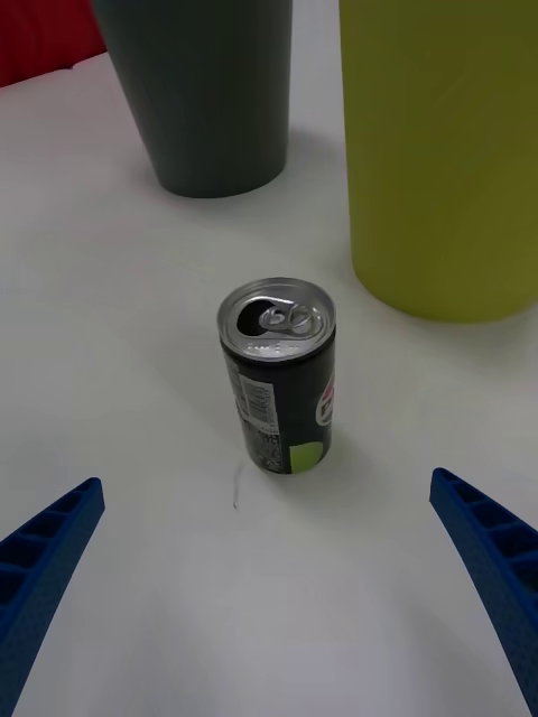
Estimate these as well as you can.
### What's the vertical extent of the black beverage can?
97 millimeters

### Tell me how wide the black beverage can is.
47 millimeters

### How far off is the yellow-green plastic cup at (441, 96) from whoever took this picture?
208 millimeters

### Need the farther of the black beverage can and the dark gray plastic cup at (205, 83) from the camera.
the dark gray plastic cup

